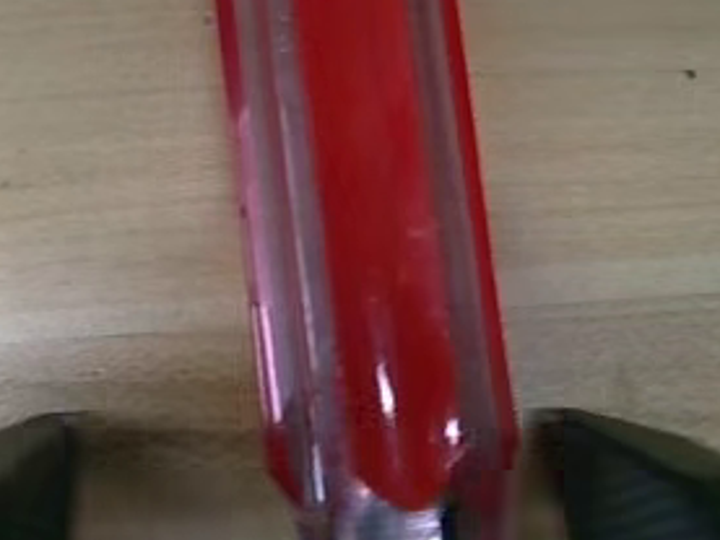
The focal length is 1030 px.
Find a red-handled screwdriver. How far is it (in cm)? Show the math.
Pixel: (367, 247)
Edges: (263, 399), (508, 371)
Apparent span = sqrt((508 - 263)^2 + (399 - 371)^2) = 247 px
Real span: about 2.2 cm
Distance = focal length * real span / apparent span = 1030 * 2.2 / 247 = 9.2 cm
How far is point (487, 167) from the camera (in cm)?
11.0
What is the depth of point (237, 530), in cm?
10.6
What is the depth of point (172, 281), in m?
0.108
